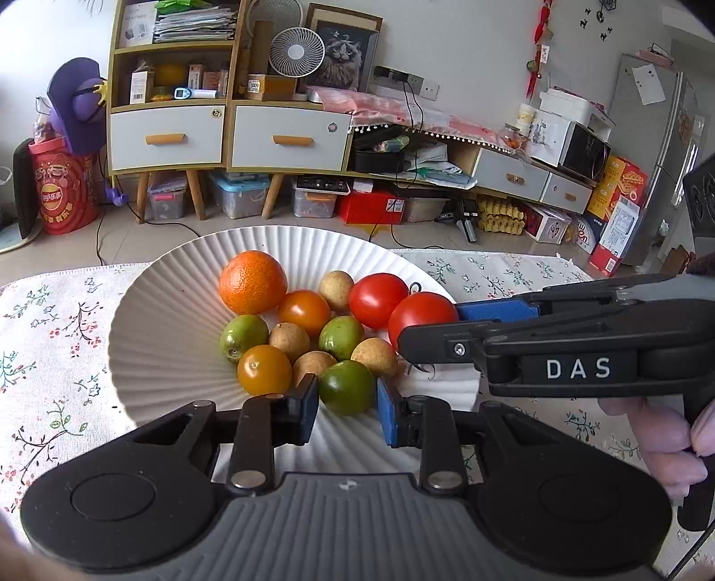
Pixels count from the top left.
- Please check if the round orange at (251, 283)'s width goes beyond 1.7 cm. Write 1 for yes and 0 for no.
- 1
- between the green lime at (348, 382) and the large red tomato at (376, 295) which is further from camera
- the large red tomato
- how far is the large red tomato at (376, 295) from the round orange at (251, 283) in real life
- 7 cm
